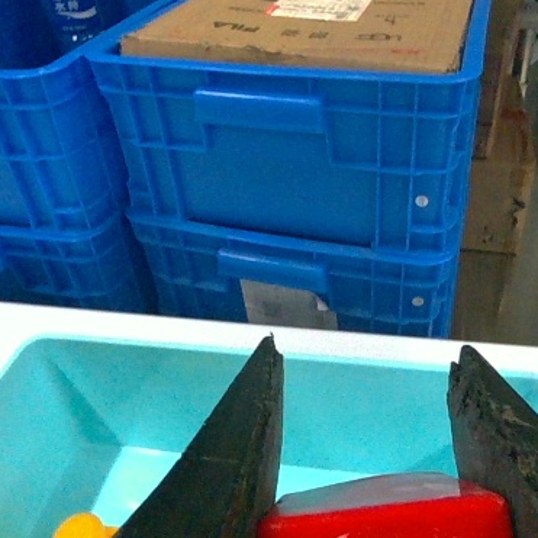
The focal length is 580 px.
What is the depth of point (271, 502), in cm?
8.9
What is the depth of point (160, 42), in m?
0.48
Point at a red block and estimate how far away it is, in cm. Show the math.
Pixel: (408, 518)
Edges: (266, 517), (509, 517)
Size in the image = 509 - 266 = 243 px
Real size ≈ 3.2 cm
Depth = focal length * real size / size in the image = 580 * 3.2 / 243 = 7.6 cm
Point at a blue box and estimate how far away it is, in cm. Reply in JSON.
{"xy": [86, 421], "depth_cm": 39.3}
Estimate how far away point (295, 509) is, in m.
0.07
